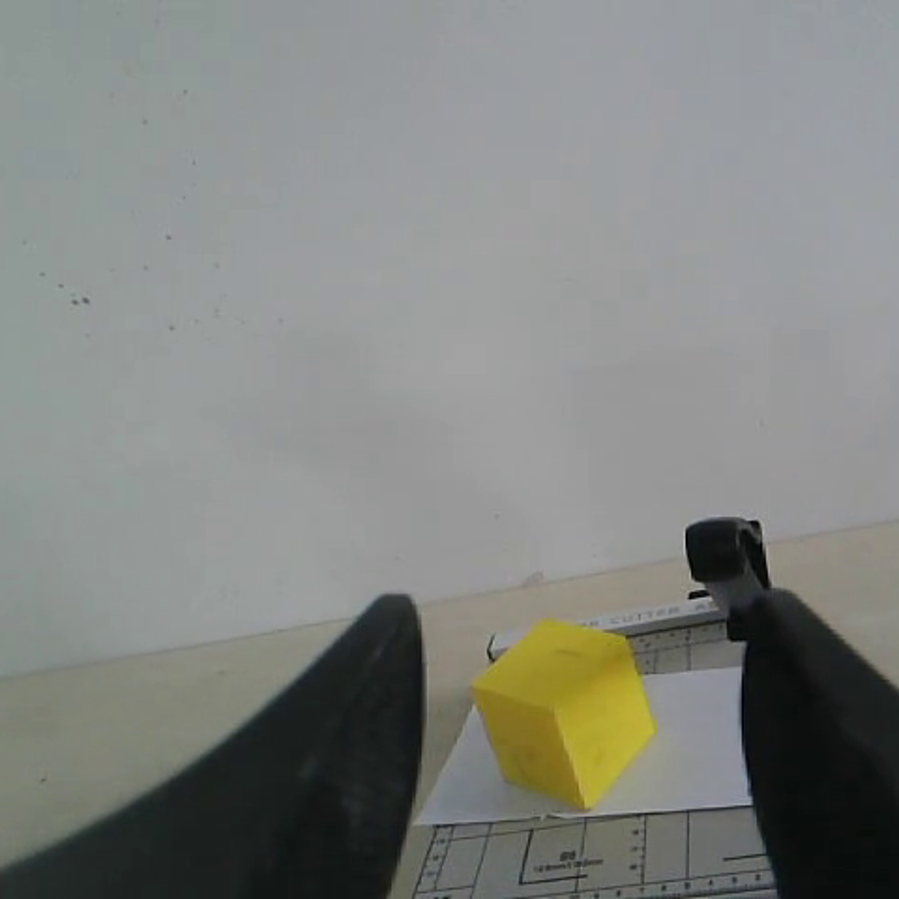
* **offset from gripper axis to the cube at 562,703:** Left: 0.8 centimetres, down: 21.5 centimetres
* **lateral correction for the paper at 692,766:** Right
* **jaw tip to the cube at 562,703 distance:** 34.2 centimetres
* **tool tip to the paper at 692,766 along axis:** 27.3 centimetres
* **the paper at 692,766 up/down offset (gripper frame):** Down: 26.0 centimetres
